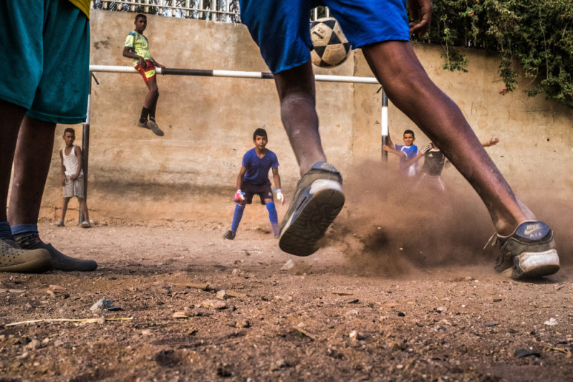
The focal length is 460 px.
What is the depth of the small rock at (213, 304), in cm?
151.0
